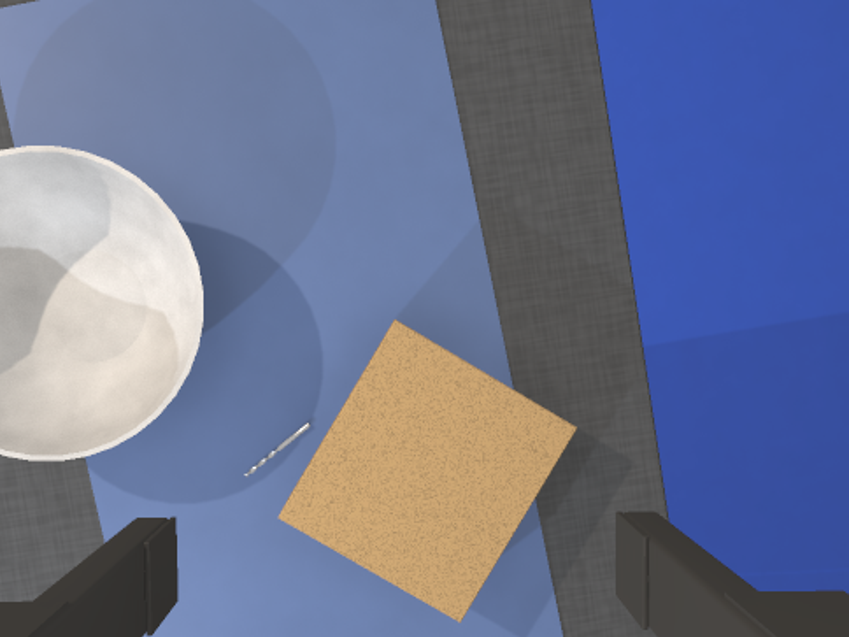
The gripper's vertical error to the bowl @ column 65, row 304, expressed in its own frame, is 6 cm up.
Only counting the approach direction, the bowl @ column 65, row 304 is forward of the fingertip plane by 24 cm.
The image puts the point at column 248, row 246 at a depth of 37 cm.
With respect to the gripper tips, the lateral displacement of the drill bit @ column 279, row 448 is 7 cm left.
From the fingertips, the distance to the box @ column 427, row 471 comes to 22 cm.
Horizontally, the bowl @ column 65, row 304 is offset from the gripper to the left.
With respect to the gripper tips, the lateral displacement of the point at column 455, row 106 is 4 cm right.
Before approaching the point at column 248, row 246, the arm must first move 9 cm left and 9 cm up.
